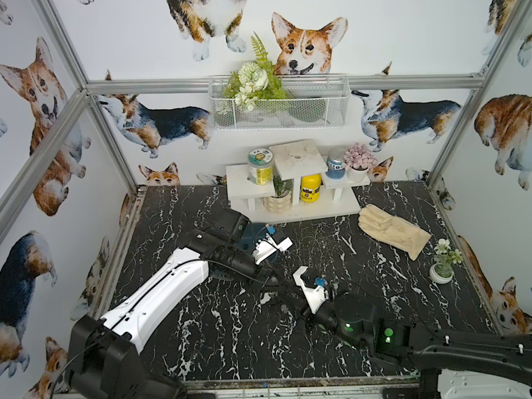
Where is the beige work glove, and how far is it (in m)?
(402, 235), 1.084 m
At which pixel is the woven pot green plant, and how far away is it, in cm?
(280, 202), 108.1 cm
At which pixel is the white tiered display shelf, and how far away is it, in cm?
(298, 188), 109.8 cm
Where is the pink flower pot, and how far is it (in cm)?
(357, 161), 94.6 cm
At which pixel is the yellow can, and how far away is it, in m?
(311, 184), 1.095 m
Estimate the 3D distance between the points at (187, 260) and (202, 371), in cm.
43.3
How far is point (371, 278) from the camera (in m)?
0.982
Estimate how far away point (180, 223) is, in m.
1.125
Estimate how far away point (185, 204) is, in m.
1.189
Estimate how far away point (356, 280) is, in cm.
97.3
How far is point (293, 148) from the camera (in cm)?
102.9
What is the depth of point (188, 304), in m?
0.931
